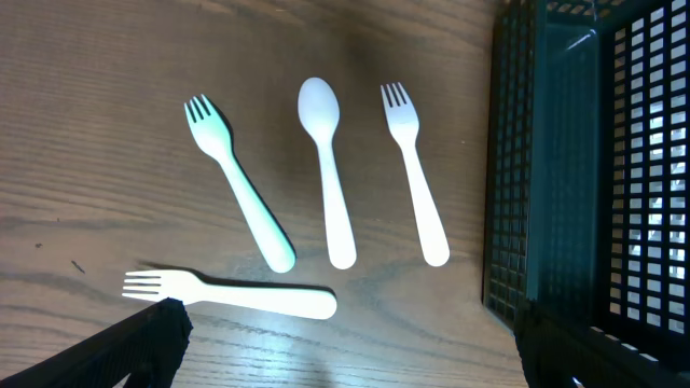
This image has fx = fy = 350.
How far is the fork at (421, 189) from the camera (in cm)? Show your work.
Physical size ≈ 15.9 cm
Edges: (393, 84), (442, 264)
Apparent size = sqrt((442 - 393)^2 + (264 - 84)^2) = 187 px
Depth = focal length * physical size / apparent size = 350 * 15.9 / 187 = 29.8 cm
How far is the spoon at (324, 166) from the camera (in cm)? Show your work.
Physical size ≈ 16.0 cm
Edges: (314, 77), (337, 268)
Apparent size = sqrt((337 - 314)^2 + (268 - 77)^2) = 192 px
Depth = focal length * physical size / apparent size = 350 * 16.0 / 192 = 29.2 cm
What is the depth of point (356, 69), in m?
0.299
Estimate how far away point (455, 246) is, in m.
0.298
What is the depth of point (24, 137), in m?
0.271
